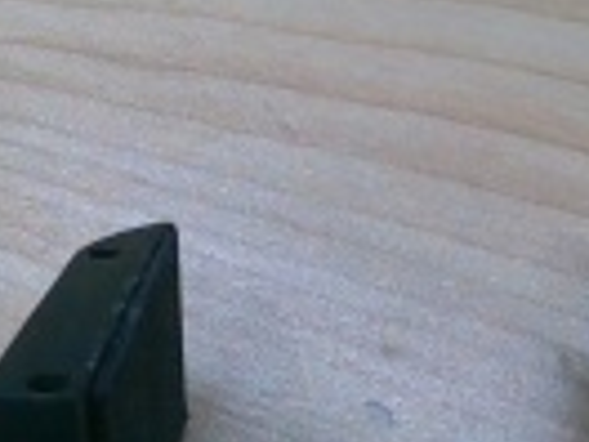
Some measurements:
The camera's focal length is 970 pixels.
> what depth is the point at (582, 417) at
110 mm
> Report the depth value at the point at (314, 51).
140 mm
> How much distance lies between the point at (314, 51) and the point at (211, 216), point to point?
30 mm
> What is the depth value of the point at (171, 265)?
95 mm
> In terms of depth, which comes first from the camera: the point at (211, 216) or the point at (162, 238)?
the point at (162, 238)
